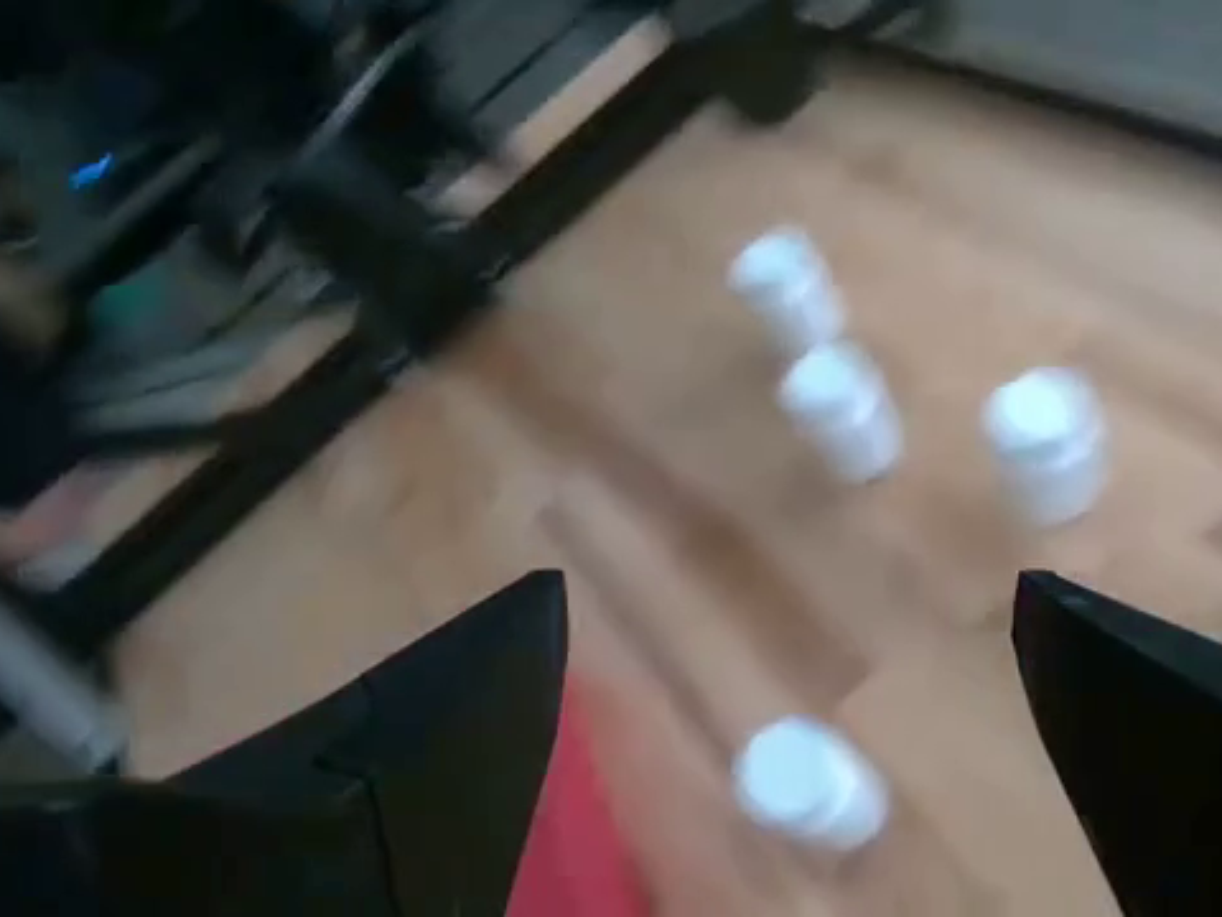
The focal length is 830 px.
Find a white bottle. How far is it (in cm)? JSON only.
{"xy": [808, 785], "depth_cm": 30.0}
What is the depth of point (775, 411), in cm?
48.7
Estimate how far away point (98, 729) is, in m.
0.570
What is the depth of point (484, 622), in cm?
8.7
